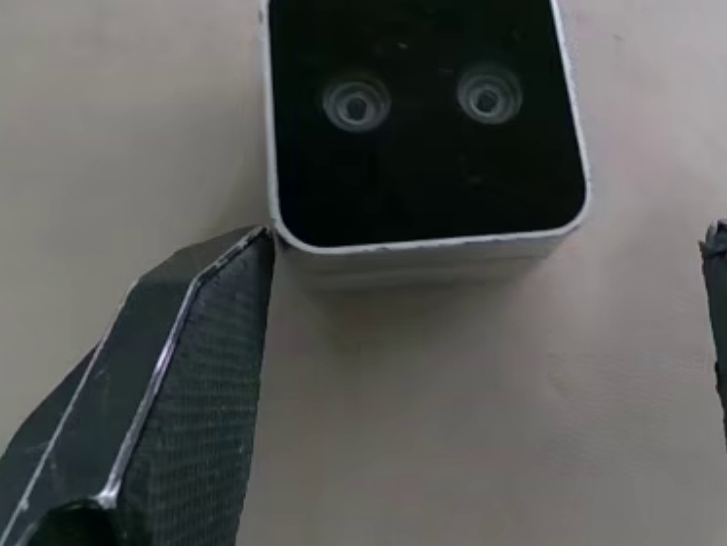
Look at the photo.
**How far into the scene is pixel x=36, y=162, counting from the camera?**
11.3 cm

**Work out how far pixel x=513, y=332 is from the camera's viewpoint.**
11.0 cm

**Please tell me the depth of pixel x=597, y=437 as seen from the camera.**
10.6 cm

**Ranking pixel x=80, y=404 and pixel x=172, y=53 by distance from the camera, which comes out farther?**
pixel x=172, y=53

**Between pixel x=36, y=162 and pixel x=597, y=437, what's the distance?**
8.8 cm

**how about pixel x=579, y=363, is it farther than 7 cm from the camera
Return a boolean.**
true

